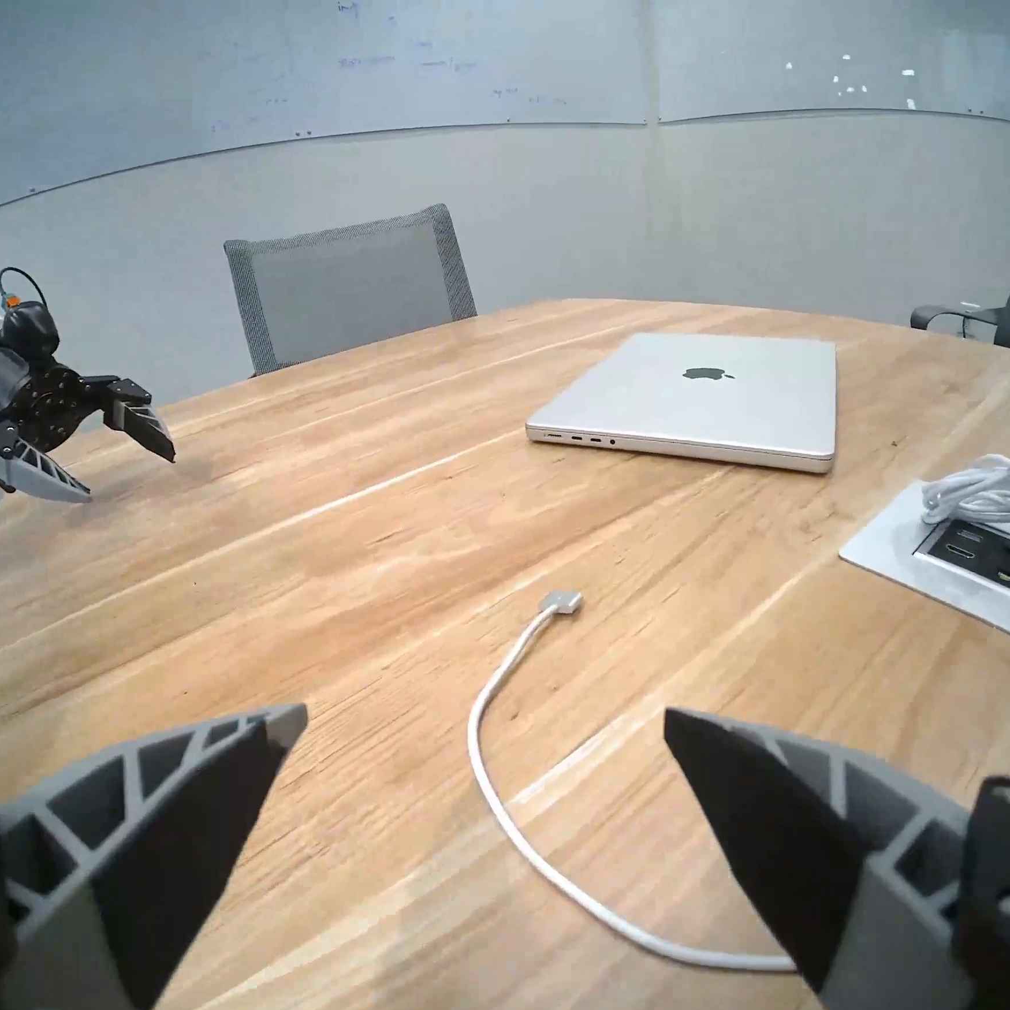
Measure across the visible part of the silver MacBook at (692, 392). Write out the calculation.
Physical size ≈ 21.8 cm
Edges: (576, 380), (835, 408)
Size in pixels = sqrt((835 - 576)^2 + (408 - 380)^2) = 261 px
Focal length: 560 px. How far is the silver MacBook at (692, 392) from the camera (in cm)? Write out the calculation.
Distance = focal length * physical size / size in pixels = 560 * 21.8 / 261 = 46.8 cm
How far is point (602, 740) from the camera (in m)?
0.20
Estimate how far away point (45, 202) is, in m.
1.33
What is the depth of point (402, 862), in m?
0.17
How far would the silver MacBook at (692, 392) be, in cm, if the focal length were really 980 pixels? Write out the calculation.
Distance = focal length * physical size / size in pixels = 980 * 21.8 / 261 = 81.9 cm
